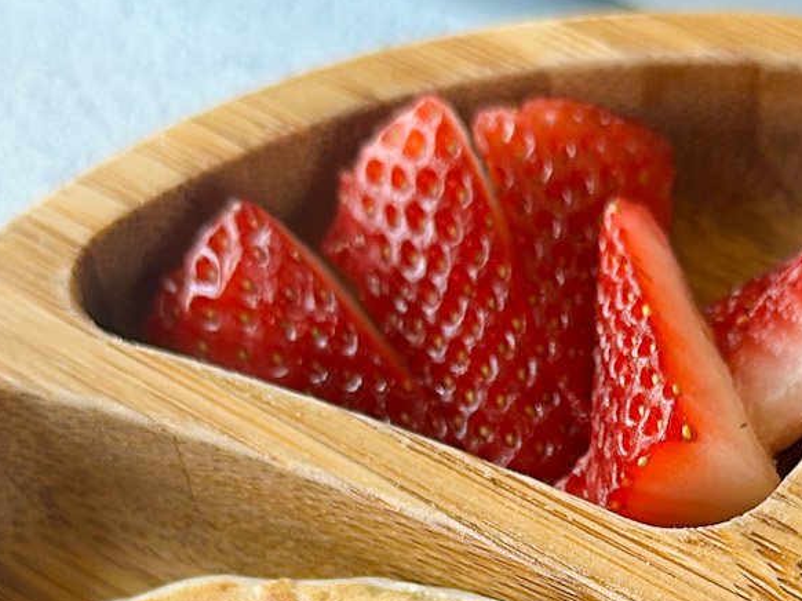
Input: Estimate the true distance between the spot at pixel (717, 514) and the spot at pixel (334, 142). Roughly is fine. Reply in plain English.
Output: Going straight from the spot at pixel (717, 514) to the spot at pixel (334, 142) covers 0.06 metres.
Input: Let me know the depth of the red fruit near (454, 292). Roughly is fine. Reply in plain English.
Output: The camera depth at the red fruit near (454, 292) is 0.35 metres.
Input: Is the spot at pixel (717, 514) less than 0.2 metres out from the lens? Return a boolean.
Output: false
